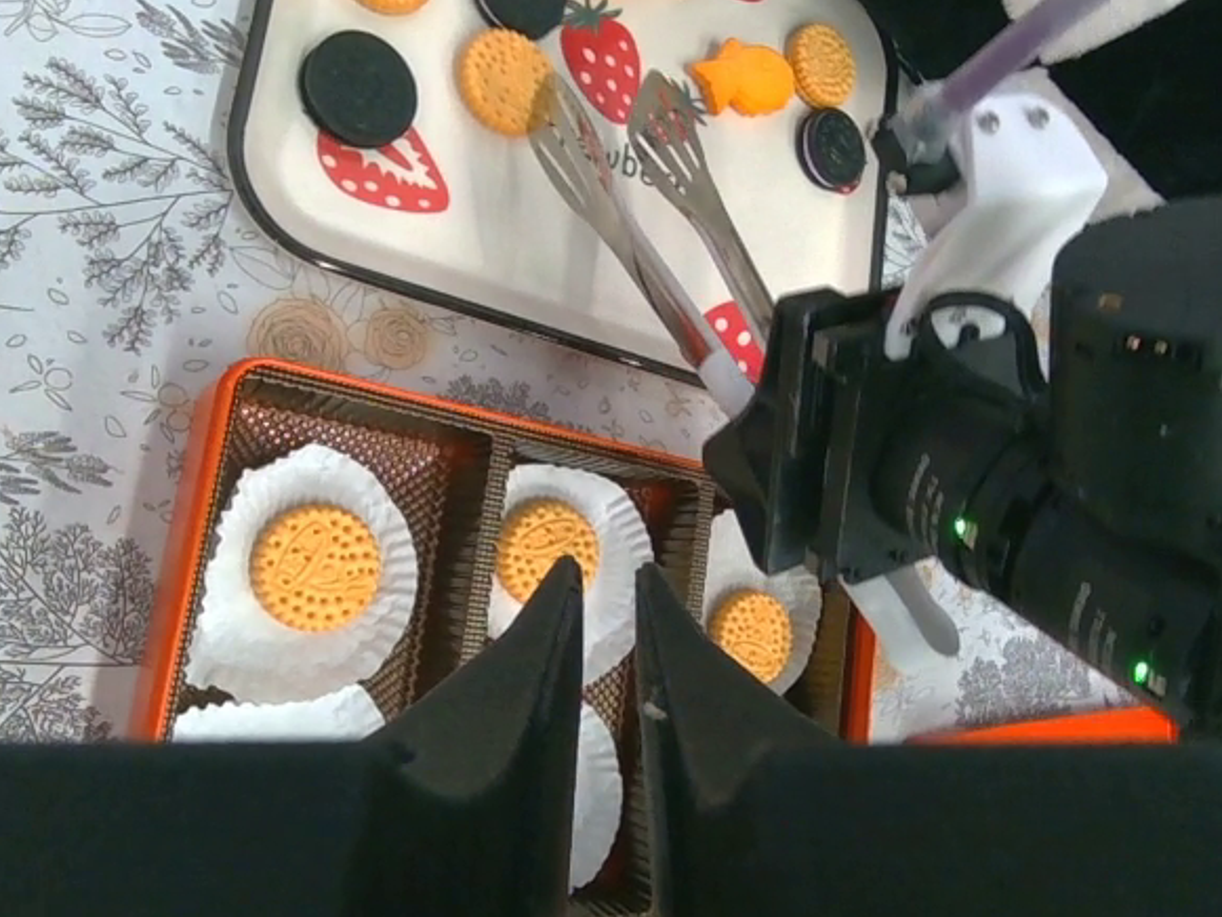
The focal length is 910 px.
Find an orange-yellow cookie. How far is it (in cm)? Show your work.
Location: (314, 556)
Endpoints: (251, 569), (379, 569)
Size in pixels = 379 - 251 = 128 px
Actual size: about 4.8 cm
Depth = focal length * actual size / size in pixels = 910 * 4.8 / 128 = 34.1 cm
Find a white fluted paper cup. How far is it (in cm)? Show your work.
Location: (270, 661)
Endpoints: (281, 701), (343, 454)
Size in pixels = sqrt((343 - 281)^2 + (701 - 454)^2) = 255 px
Actual size: about 9.7 cm
Depth = focal length * actual size / size in pixels = 910 * 9.7 / 255 = 34.6 cm
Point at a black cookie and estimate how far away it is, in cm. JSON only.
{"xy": [356, 83], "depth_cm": 36.8}
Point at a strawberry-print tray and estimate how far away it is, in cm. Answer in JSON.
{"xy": [432, 217], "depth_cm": 39.3}
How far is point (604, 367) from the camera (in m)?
0.441
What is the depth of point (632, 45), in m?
0.459
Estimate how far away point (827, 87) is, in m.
0.520
